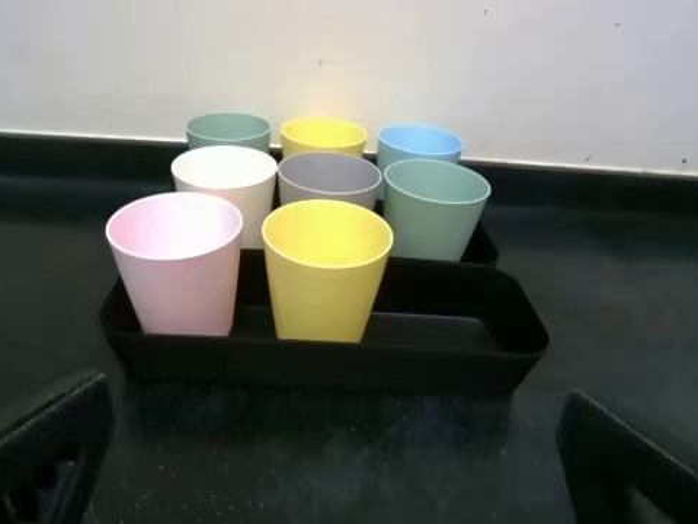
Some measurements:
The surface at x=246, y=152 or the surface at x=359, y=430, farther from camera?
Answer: The surface at x=246, y=152
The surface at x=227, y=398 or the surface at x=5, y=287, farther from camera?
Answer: The surface at x=5, y=287
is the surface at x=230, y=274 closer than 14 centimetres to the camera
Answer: No
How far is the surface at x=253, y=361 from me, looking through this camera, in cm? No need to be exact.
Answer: ~27 centimetres
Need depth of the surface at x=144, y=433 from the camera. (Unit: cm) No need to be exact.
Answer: ~25 centimetres
